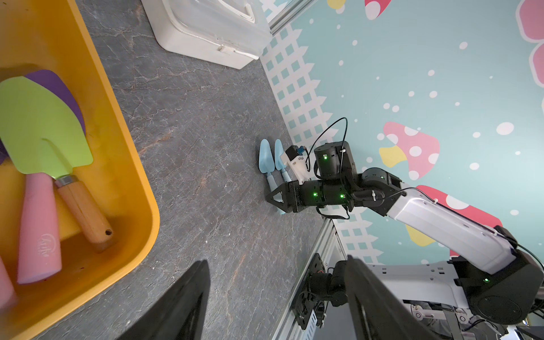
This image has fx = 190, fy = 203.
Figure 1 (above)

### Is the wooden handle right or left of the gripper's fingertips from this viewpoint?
left

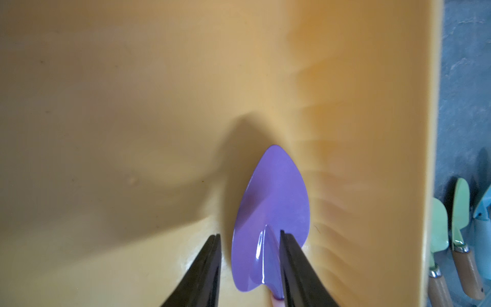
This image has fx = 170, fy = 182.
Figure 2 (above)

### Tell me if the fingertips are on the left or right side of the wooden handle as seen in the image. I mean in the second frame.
left

